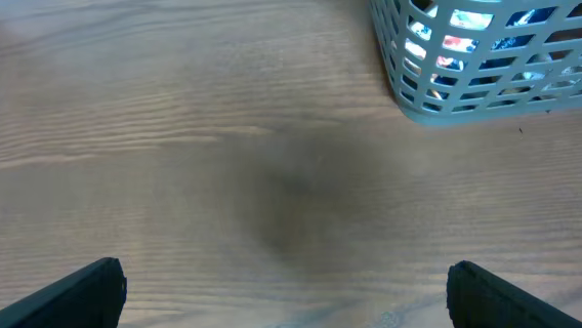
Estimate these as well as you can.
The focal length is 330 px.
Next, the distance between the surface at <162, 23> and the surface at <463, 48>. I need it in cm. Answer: Around 41.9cm, point to point.
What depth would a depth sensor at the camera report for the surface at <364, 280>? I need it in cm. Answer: It's about 30.5cm away.
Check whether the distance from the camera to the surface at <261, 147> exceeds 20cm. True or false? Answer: true
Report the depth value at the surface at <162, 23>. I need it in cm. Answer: 48.3cm, roughly.
